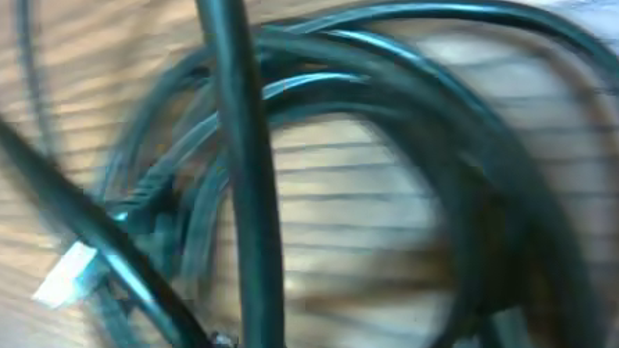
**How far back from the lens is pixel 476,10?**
Pixel 476,10 sits about 4.4 in away.

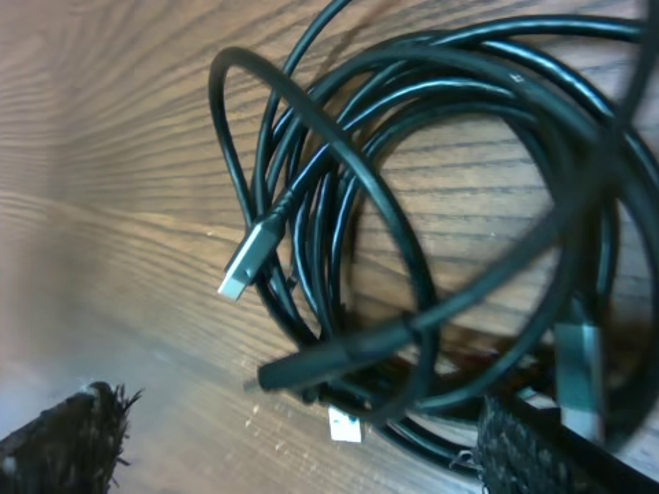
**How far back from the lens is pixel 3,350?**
Pixel 3,350 sits about 17.5 in away.

